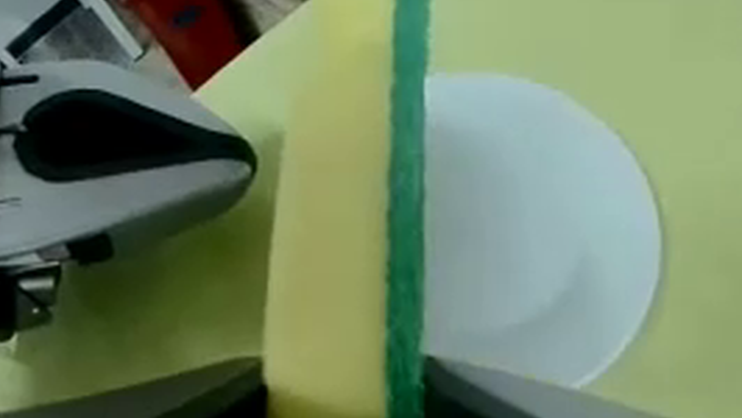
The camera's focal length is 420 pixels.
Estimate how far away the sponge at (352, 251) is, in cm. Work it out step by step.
Real size: about 3.5 cm
Edges: (273, 250), (423, 253)
Size in pixels = sqrt((423 - 273)^2 + (253 - 250)^2) = 150 px
Distance from the camera = focal length * real size / size in pixels = 420 * 3.5 / 150 = 9.8 cm
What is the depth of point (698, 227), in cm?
15.5
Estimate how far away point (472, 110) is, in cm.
20.4
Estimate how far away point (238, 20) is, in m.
1.168
